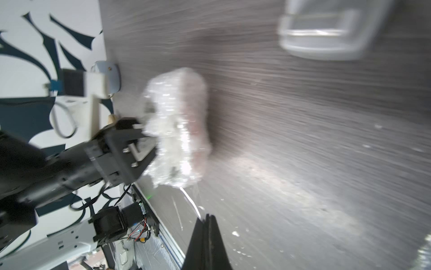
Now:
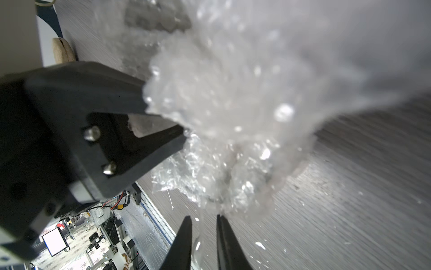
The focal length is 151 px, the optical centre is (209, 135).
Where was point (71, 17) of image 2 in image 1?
[121, 102]
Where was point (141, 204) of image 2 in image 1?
[159, 235]
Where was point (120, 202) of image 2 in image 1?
[142, 235]
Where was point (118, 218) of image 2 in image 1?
[139, 266]
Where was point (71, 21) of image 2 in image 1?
[120, 104]
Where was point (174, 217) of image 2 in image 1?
[183, 238]
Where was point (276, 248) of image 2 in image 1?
[243, 230]
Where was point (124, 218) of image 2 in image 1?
[144, 264]
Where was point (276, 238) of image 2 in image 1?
[241, 222]
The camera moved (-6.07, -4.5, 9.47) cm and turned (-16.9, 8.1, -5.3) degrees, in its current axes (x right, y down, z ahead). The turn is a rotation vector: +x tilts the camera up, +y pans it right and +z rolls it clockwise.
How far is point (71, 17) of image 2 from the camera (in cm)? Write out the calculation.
Match in image 1: (121, 102)
Lens distortion: small, but non-square pixels can throw off triangulation
Estimated depth ≈ 28.0 cm
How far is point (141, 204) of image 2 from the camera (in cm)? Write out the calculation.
Match in image 1: (159, 235)
Lens distortion: small, but non-square pixels can throw off triangulation
Estimated depth ≈ 41.7 cm
